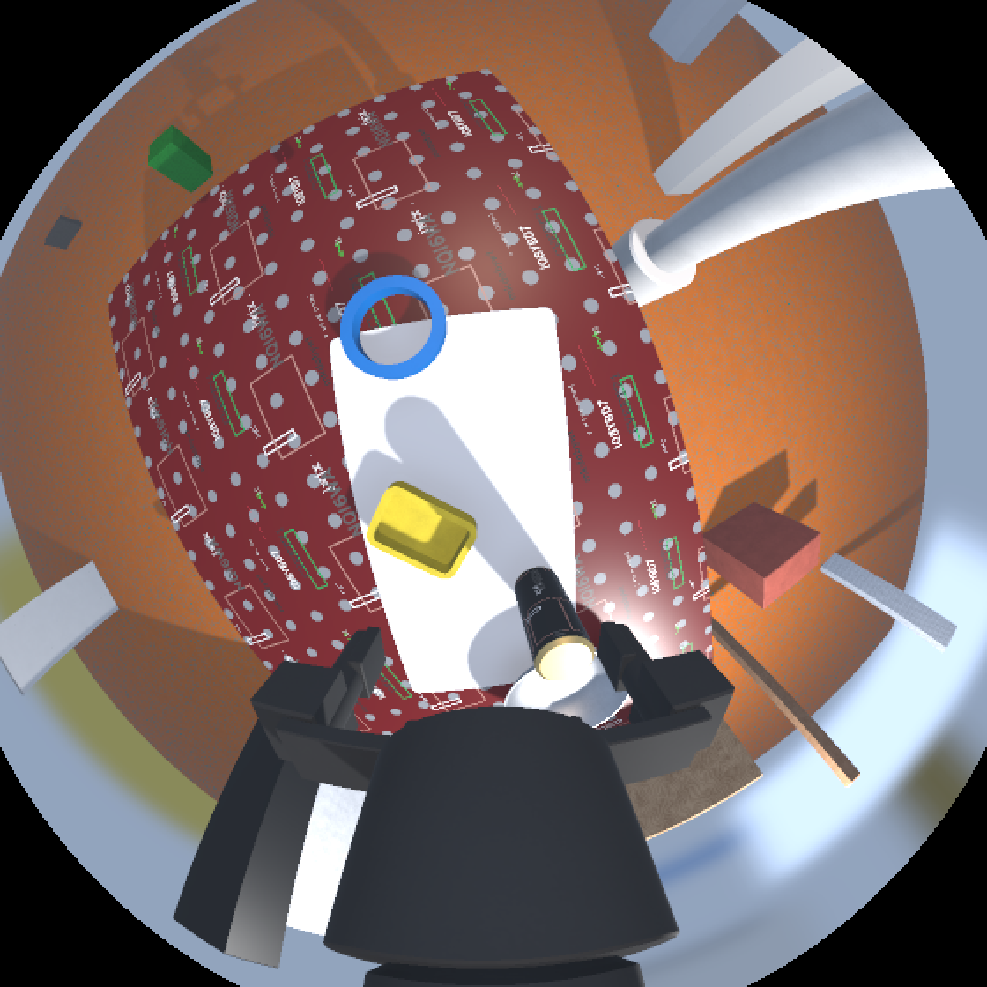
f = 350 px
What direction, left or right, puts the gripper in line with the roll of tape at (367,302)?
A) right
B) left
B
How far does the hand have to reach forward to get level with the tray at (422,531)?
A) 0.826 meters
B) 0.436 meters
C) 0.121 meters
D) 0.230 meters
D
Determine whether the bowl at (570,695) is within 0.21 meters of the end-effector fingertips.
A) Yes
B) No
B
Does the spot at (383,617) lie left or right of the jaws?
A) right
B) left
B
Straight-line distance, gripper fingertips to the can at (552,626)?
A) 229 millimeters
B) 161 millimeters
B
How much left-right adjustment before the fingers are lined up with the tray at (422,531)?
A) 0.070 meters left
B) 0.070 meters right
A
